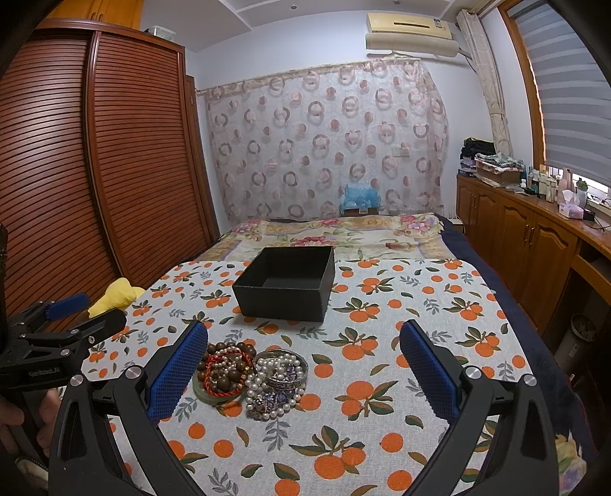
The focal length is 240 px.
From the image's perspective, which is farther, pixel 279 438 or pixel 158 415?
pixel 279 438

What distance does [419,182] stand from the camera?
1918mm

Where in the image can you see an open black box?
(284, 282)

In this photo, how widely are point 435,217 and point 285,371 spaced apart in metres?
1.471

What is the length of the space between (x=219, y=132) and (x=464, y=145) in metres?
2.439

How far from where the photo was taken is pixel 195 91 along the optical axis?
6.002 feet

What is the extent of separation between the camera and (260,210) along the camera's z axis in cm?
236.3

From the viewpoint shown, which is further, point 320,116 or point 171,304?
point 320,116

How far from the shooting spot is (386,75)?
156.2 centimetres

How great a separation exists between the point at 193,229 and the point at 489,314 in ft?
4.784

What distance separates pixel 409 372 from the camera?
0.714ft

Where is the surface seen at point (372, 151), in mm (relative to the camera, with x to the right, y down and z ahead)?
(625, -973, 1939)

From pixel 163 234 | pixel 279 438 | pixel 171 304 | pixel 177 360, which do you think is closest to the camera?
pixel 177 360

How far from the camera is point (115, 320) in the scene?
0.132m

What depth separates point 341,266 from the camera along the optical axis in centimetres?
44.1

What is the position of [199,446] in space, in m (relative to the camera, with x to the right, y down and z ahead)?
(-0.104, 0.189, 0.160)

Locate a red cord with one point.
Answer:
(223, 371)

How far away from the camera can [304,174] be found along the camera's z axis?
2138 millimetres

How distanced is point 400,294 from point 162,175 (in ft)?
4.082
